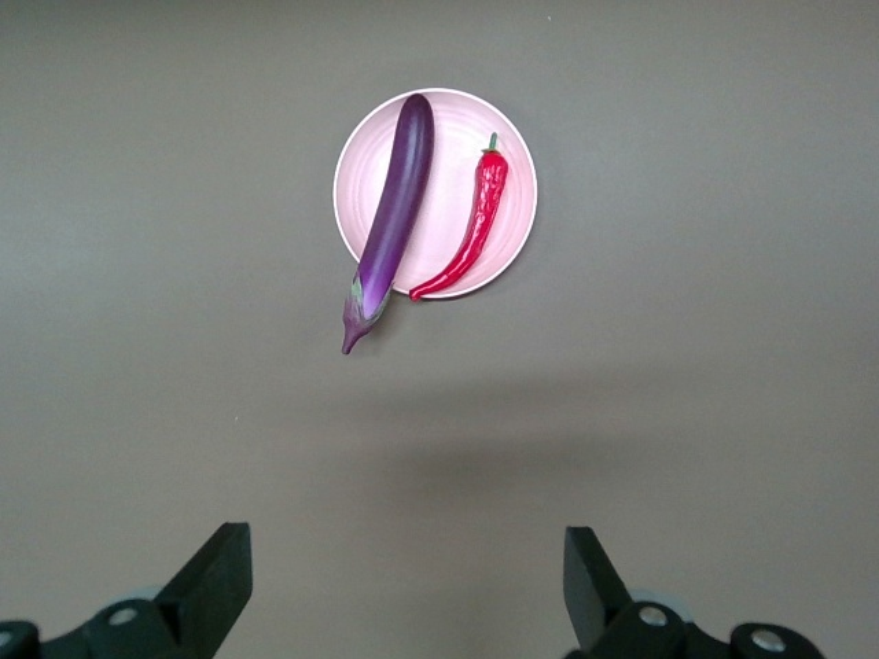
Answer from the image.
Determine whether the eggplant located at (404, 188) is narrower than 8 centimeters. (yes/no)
Yes
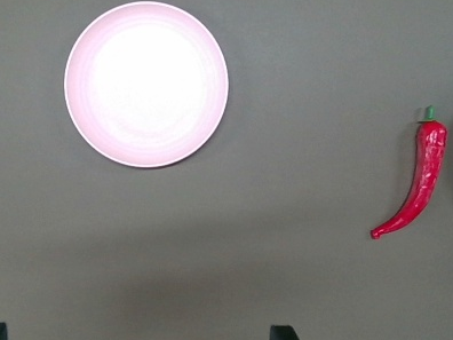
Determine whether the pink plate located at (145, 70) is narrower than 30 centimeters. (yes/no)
Yes
